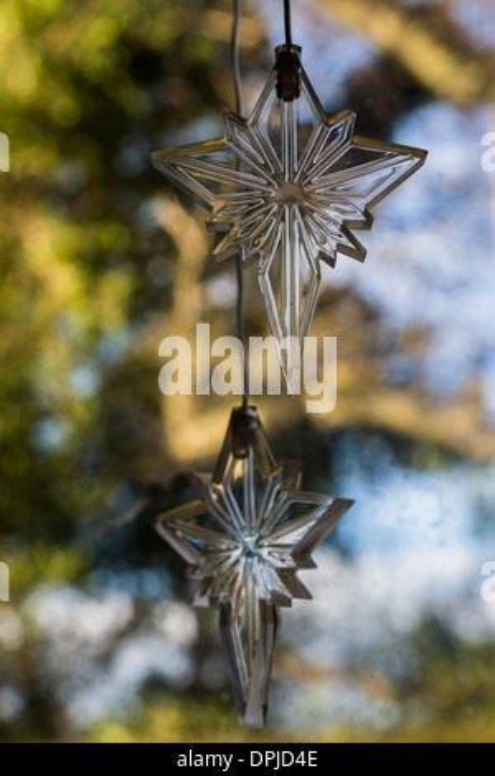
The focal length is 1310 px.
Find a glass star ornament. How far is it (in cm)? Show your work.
Position in the image: (287, 192)
Edges: (287, 47), (287, 367)
Size in pixels = 367 − 47 = 320 px
True size ≈ 8.2 cm
Depth = focal length × true size ÷ size in pixels = 1310 × 8.2 ÷ 320 = 33.6 cm
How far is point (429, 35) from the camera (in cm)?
48.6
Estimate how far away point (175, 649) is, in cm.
48.2
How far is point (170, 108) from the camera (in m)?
0.49
